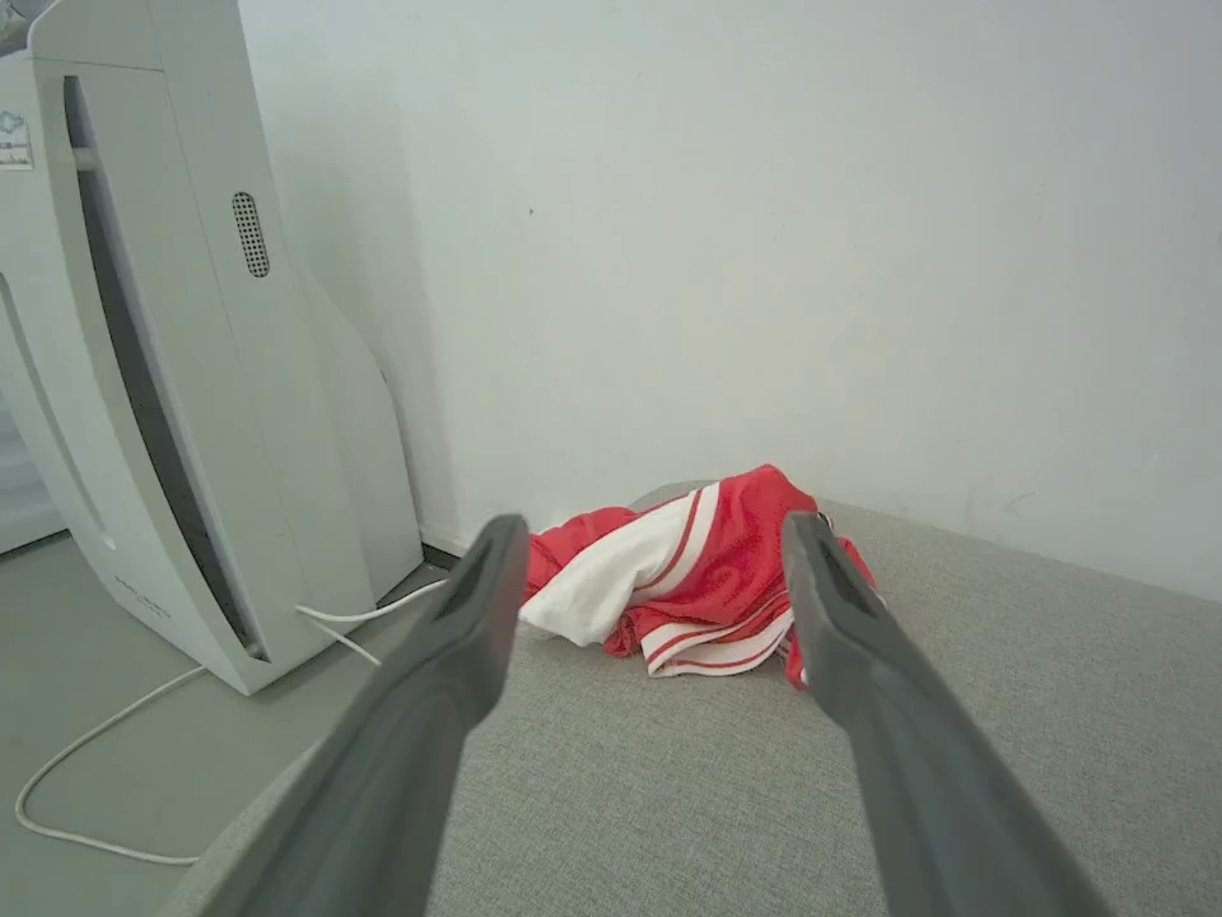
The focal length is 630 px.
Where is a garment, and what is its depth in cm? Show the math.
Pixel: (657, 581)
Endpoints: (660, 676), (674, 499)
Size in the image = sqrt((674 - 660)^2 + (676 - 499)^2) = 178 px
True size: about 9.5 cm
Depth = focal length * true size / size in the image = 630 * 9.5 / 178 = 33.6 cm
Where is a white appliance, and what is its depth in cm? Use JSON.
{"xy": [192, 383], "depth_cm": 60.7}
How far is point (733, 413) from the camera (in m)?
0.687
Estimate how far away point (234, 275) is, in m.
0.625
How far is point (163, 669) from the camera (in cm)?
84.5
